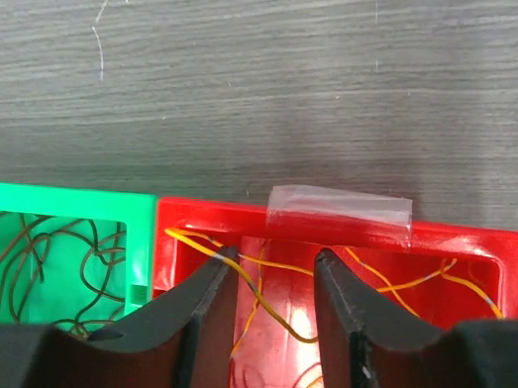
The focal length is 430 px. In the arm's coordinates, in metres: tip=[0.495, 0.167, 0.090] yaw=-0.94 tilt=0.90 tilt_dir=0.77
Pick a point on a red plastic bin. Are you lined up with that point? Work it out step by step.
Red plastic bin: pixel (273, 361)
Spot straight below the gripper: (298, 242)
Error right in the image ≈ -0.014 m
Error up in the image ≈ -0.062 m
Image right, in the arm's axes = (cos(yaw), sin(yaw)) = (cos(-0.94), sin(-0.94)) = (0.590, -0.808)
Image up, in the arm's axes = (-sin(yaw), cos(yaw)) = (0.808, 0.590)
Move = error right × image right + error up × image up = -0.014 × (0.590, -0.808) + (-0.062) × (0.808, 0.590) = (-0.058, -0.025) m
Target = tip + move = (0.495, 0.167) + (-0.058, -0.025) = (0.437, 0.142) m
Length of the move = √((-0.058)² + (-0.025)²) = 0.063 m
Lined up (within 0.02 m)? 0.063 ≥ 0.02, so no
